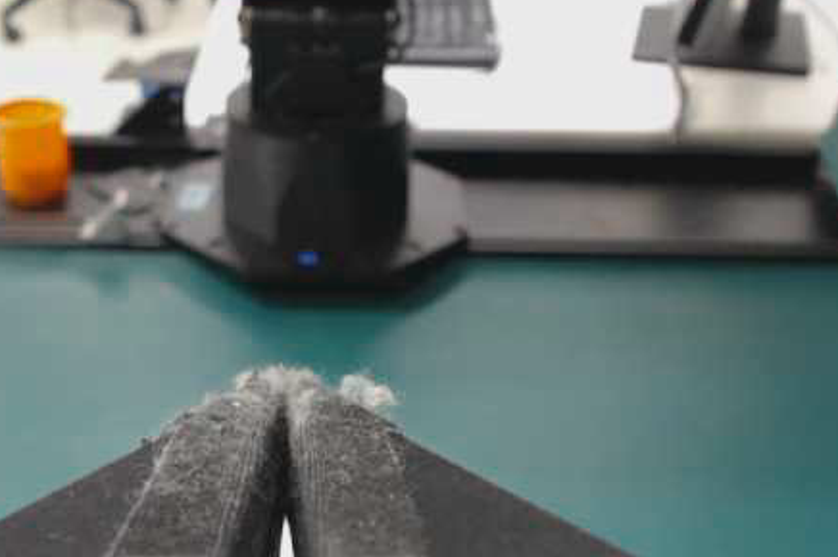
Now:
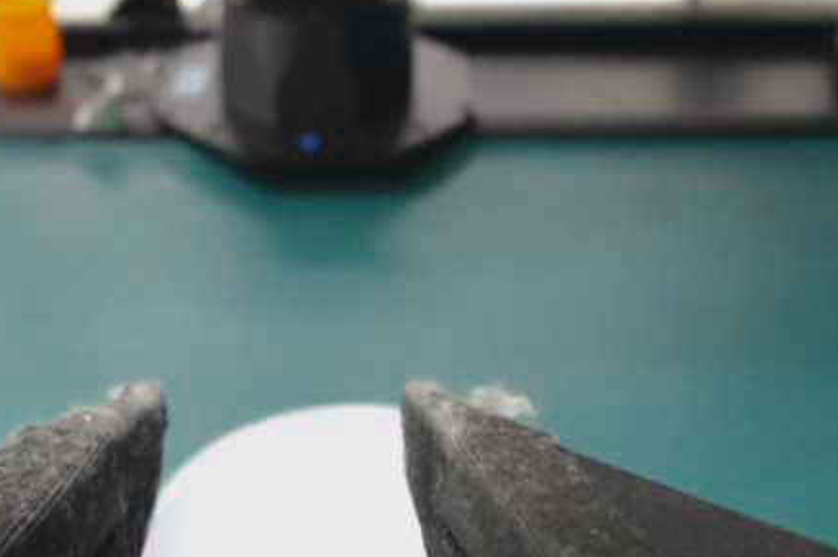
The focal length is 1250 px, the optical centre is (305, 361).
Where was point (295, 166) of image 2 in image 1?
[293, 280]
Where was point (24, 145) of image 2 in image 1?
[30, 253]
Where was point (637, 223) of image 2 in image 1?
[624, 344]
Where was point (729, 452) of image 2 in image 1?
out of view
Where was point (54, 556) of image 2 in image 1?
on the gripper
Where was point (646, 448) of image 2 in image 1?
out of view
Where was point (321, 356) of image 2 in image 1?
hidden
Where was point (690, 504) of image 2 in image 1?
on the gripper
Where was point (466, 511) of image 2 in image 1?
on the gripper
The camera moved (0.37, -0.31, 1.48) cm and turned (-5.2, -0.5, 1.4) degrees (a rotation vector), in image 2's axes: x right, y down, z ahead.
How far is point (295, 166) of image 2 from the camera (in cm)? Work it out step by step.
Match in image 1: (293, 280)
Lens distortion: small
Without the rotation = (293, 280) rotated by (5.2, 0.5, -1.4) degrees = (300, 165)
Disparity in x = 300 - 295 = 5 px, too small to triangulate
Depth by eye ~ 74.1 cm
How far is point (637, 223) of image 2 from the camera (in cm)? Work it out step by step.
Match in image 1: (624, 344)
Lens distortion: small
Without the rotation = (624, 344) rotated by (5.2, 0.5, -1.4) degrees = (636, 222)
Disparity in x = 636 - 637 = -1 px, too small to triangulate
Depth by eye ~ 70.2 cm
